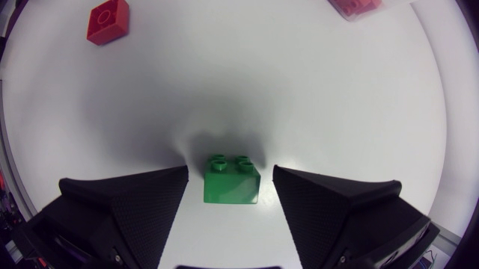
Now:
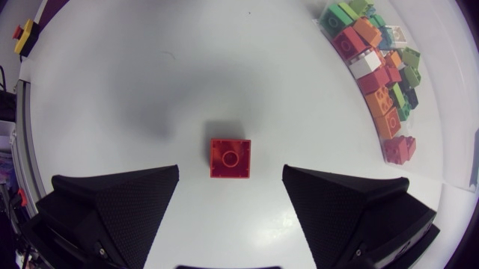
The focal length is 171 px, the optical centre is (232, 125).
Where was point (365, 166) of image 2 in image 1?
[307, 13]
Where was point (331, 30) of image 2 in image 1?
out of view
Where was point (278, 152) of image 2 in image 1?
[162, 6]
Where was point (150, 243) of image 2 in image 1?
on the gripper
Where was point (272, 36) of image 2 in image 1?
out of view
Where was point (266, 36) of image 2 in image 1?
out of view
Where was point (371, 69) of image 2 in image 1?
out of view
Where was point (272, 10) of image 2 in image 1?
out of view
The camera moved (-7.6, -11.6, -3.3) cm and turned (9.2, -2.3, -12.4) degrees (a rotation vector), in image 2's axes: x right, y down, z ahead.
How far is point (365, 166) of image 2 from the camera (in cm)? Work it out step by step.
Match in image 1: (307, 13)
Lens distortion: too large to triangulate
Depth by eye ≈ 16.3 cm
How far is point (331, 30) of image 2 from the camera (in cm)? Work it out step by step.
Match in image 1: out of view, so can't triangulate
Depth by eye ≈ 15.7 cm
